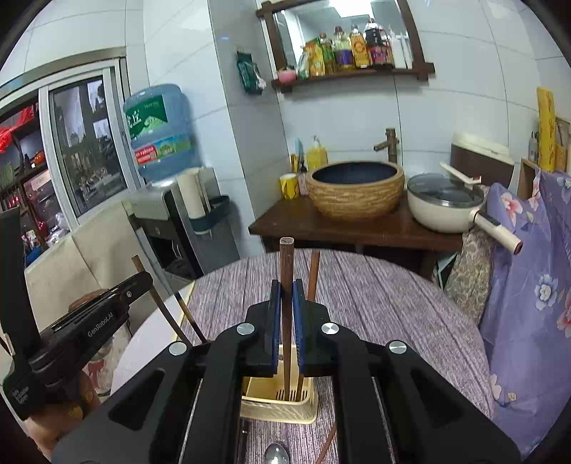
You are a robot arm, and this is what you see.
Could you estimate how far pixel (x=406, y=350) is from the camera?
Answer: about 62 mm
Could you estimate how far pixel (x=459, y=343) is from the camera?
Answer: about 274 mm
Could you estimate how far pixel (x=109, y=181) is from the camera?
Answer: about 785 mm
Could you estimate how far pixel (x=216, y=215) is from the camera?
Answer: about 815 mm
